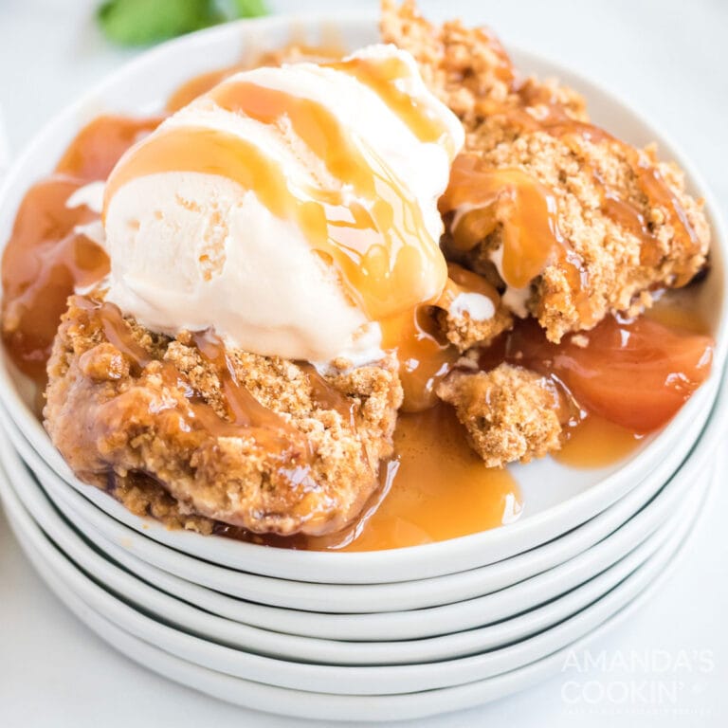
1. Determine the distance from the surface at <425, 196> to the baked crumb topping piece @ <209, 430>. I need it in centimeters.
6.2 cm or so.
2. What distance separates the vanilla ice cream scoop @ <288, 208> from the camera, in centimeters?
Approximately 25.1 cm.
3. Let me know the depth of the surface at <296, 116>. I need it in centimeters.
The surface at <296, 116> sits about 26.1 cm away.
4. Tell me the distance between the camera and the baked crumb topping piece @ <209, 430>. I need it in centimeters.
Approximately 24.2 cm.
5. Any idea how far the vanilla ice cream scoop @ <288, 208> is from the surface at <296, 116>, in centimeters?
They're about 2.1 cm apart.
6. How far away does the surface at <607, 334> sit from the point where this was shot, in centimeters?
That's 28.0 cm.
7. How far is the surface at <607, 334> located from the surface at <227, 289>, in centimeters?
approx 7.7 cm
